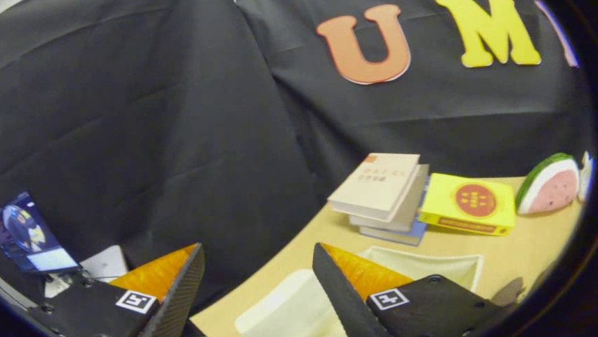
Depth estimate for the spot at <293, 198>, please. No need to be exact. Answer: Depth: 107 cm.
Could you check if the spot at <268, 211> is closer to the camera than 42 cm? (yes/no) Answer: No
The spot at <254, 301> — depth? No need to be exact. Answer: The depth is 43 cm.
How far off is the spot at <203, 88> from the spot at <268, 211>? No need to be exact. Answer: The distance is about 66 cm.
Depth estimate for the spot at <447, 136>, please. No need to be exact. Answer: Roughly 66 cm from the viewpoint.
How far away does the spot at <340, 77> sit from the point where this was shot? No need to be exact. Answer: I'd estimate 81 cm.
